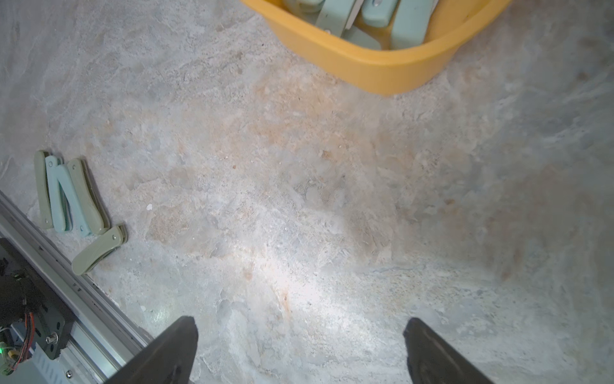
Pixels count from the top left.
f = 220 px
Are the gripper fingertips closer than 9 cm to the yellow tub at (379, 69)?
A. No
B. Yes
A
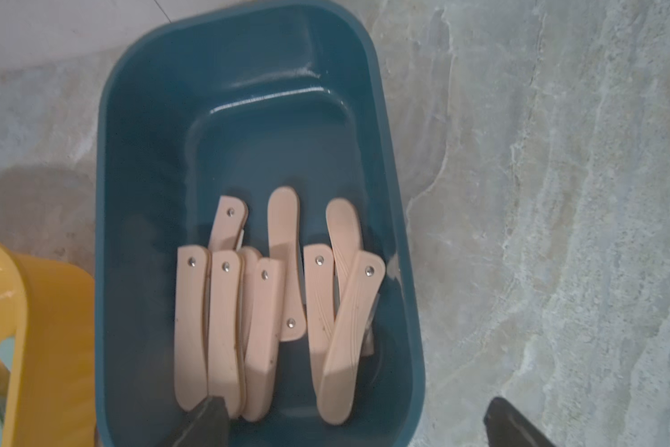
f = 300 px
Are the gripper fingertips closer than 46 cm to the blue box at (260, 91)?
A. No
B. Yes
B
